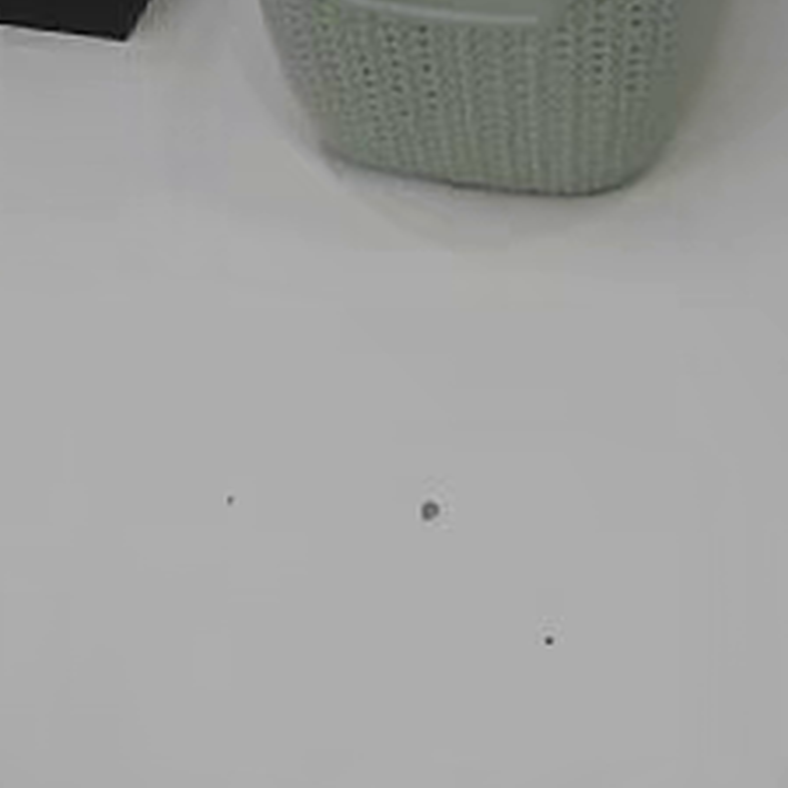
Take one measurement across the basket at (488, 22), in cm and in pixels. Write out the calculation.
Physical span ≈ 14.1 cm
Edges: (271, 29), (712, 29)
Span in the image = 712 - 271 = 441 px
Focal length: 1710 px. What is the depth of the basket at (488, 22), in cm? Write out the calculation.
Distance from the camera = focal length × physical span / span in the image = 1710 × 14.1 / 441 = 54.7 cm
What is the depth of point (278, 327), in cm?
55.2
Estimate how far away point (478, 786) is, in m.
0.447
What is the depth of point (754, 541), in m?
0.488
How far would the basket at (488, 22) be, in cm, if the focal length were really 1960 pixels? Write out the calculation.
Distance from the camera = focal length × physical span / span in the image = 1960 × 14.1 / 441 = 62.7 cm
